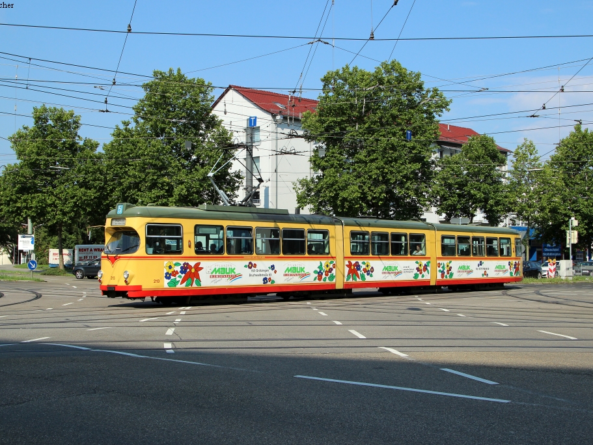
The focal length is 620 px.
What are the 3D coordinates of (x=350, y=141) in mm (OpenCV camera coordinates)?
(3263, -4881, 37481)

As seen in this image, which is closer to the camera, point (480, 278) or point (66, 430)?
point (66, 430)

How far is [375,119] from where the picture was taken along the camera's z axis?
36.9 metres

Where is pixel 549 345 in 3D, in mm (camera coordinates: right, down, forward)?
(4328, 2103, 10669)

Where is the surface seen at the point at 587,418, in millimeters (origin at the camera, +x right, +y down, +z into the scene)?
(2657, 1790, 5708)

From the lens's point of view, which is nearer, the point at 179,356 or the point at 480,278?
the point at 179,356

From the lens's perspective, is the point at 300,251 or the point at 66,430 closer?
the point at 66,430

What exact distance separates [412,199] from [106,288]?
24749 millimetres

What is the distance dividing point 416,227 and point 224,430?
2153cm

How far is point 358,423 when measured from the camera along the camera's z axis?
543 centimetres

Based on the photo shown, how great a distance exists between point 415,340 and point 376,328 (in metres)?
1.91

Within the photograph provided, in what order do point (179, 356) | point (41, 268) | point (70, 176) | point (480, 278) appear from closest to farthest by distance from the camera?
point (179, 356)
point (480, 278)
point (70, 176)
point (41, 268)

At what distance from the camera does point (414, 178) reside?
37.5 m

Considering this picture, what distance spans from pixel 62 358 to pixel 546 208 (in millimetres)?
45690

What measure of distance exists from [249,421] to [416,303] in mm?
15845

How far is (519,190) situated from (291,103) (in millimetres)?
19230

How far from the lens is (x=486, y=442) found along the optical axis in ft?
16.0

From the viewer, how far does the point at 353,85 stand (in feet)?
122

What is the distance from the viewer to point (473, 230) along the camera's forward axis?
28218 millimetres

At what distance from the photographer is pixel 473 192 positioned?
4707cm

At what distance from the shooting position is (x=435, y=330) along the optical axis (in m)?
12.9

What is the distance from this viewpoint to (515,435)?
5104mm

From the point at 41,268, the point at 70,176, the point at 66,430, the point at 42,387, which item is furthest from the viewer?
the point at 41,268
